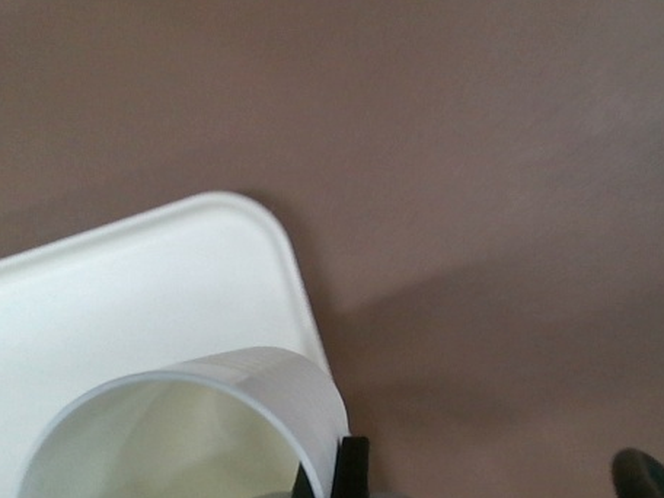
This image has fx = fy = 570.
- Need depth of the tray at pixel x=92, y=302 from the camera. Use millimeters.
- 261 mm
- What's the depth of point x=527, y=485 in this frame? Use millimeters.
- 239 mm
- Please tell me the depth of point x=12, y=179 as seen from the camera. Use millimeters.
- 268 mm
- How far off is point x=297, y=294 from whoever took this picture? Use millimeters.
- 242 mm
- Along the viewing direction, how far away is point x=360, y=162? Use millimeters.
- 247 mm
- Depth of point x=634, y=181 from the viewer? Use millimeters.
- 232 mm
- I'd like the distance from the camera to point x=436, y=64. Use millimeters.
- 242 mm
